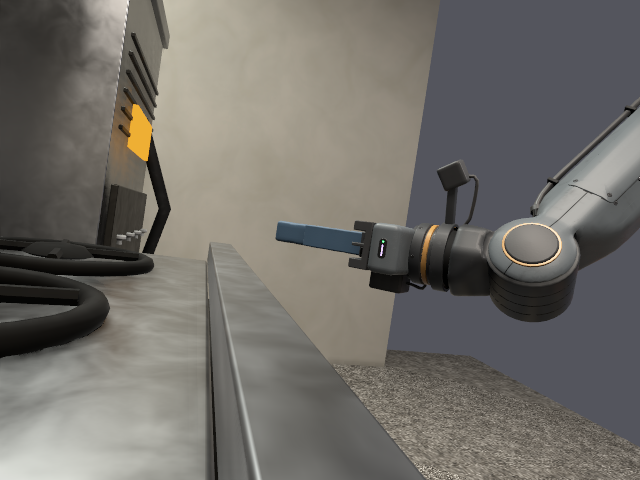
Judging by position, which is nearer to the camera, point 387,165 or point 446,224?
point 446,224

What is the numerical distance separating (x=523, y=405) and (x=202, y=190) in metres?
2.58

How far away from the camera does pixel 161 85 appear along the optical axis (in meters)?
2.78

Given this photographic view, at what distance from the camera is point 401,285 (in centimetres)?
45.0

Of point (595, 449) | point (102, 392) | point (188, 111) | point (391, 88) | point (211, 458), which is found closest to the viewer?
point (211, 458)

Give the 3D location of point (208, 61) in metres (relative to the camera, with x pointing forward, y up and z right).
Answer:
(2.846, 1.170, -0.731)

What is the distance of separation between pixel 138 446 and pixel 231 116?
9.532 feet

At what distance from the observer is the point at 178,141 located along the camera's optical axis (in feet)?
9.28

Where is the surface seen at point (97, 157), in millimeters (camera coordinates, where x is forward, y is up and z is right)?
(1122, 213, -575)

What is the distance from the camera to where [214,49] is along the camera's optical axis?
2851 mm

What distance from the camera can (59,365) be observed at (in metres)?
0.27

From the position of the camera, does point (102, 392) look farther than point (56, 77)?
No

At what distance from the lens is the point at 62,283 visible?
0.44 m

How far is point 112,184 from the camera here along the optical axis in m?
1.18

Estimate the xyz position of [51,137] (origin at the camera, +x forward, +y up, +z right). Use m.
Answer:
(1.093, 0.258, -0.676)

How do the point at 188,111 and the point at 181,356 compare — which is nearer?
the point at 181,356

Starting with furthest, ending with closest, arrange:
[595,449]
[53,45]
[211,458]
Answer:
1. [595,449]
2. [53,45]
3. [211,458]

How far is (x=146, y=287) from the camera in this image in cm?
57.1

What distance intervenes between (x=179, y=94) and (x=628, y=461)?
332.6cm

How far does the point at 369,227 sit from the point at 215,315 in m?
0.16

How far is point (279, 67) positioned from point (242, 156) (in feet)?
2.17

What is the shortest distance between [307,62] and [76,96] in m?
2.16

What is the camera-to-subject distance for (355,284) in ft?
10.50
